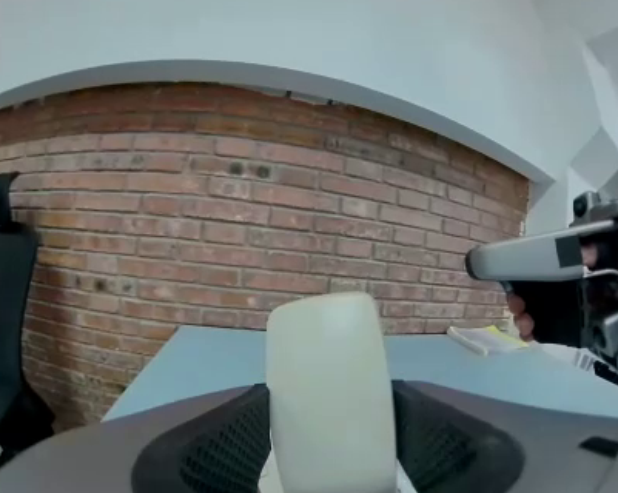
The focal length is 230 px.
How far from the camera would you say the spot at (248, 347) is (m)? Number only.
0.54
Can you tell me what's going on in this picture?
A wide-angle view from a gripper shows a pale, rounded object held up close, with another device held by a hand on the right and a brick wall behind.
Please determine whether the point at (325, 404) is closer to the camera than the spot at (145, 304).
Yes.
please estimate depth for the spot at (359, 333)
(in m) Number only.
0.08
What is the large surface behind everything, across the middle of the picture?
It is a brick wall.
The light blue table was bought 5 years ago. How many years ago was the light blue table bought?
It was bought 5 years ago.
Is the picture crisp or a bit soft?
It is a bit soft, with fine details looking blurred.
For the log: distance between the point at (325, 404) and the spot at (359, 333) (m)? Number only.
0.03
